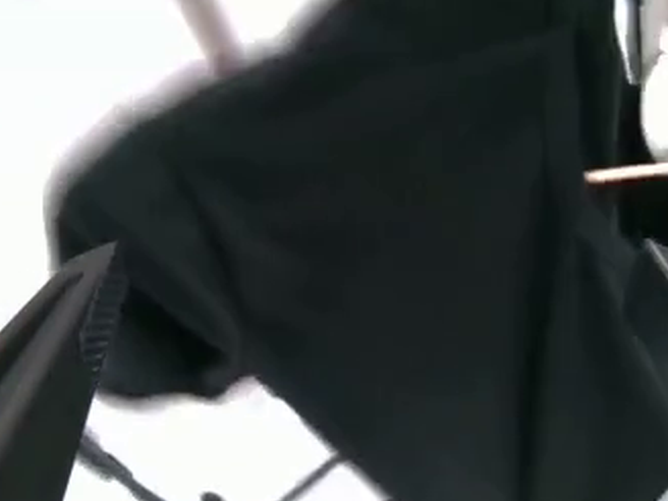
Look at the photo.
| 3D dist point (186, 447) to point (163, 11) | 884 millimeters |
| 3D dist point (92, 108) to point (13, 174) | 145 millimeters |
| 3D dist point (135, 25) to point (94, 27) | 57 millimeters |
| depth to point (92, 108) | 951 millimeters |
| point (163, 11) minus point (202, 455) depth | -458 millimeters |
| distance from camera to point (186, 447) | 1393 millimeters |
